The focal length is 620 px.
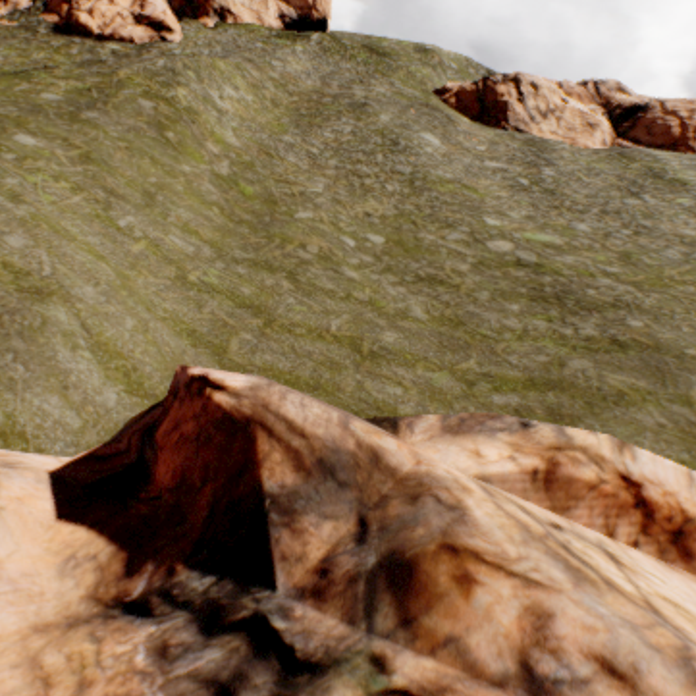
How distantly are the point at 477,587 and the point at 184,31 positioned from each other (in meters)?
68.9

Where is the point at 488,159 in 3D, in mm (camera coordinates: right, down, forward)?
(9879, -13533, 42875)

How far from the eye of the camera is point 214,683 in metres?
6.02

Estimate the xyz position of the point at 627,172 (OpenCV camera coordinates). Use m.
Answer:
(18.90, -12.12, 41.84)

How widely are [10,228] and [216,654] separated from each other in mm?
13050

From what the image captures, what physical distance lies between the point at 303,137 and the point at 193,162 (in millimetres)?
12510

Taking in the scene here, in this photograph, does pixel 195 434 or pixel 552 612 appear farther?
pixel 195 434

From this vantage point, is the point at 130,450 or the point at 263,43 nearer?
the point at 130,450

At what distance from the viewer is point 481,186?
36298 millimetres

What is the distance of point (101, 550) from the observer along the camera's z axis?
8605 mm

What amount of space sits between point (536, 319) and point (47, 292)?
51.0 ft

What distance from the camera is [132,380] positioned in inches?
525

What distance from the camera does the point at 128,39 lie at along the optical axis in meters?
57.6

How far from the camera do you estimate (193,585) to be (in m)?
7.75

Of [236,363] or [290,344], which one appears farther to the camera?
[290,344]

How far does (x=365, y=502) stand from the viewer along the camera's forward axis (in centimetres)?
859

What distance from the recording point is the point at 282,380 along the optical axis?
15794 millimetres

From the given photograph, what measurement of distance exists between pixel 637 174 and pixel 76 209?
3687 centimetres

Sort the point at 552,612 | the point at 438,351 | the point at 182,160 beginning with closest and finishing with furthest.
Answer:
the point at 552,612 < the point at 438,351 < the point at 182,160

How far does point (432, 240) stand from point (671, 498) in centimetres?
1850

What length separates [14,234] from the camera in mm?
15084

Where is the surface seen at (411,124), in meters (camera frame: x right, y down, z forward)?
(4.74, -17.01, 45.07)

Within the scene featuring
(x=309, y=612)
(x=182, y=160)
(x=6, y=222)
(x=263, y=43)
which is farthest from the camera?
(x=263, y=43)
